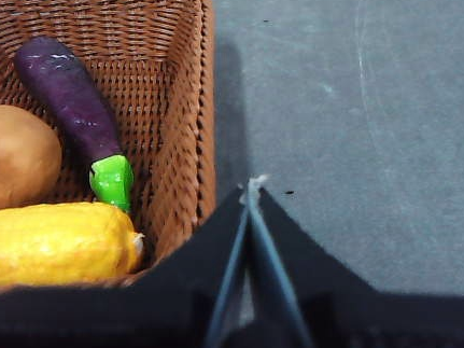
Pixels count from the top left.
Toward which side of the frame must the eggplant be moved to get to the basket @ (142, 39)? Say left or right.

right

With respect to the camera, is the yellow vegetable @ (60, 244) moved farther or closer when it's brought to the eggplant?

farther

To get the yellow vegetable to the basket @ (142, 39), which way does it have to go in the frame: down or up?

up

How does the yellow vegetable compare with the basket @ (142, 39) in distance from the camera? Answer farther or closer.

closer

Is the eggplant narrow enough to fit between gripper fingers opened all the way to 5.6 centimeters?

yes

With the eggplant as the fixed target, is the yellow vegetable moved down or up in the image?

up

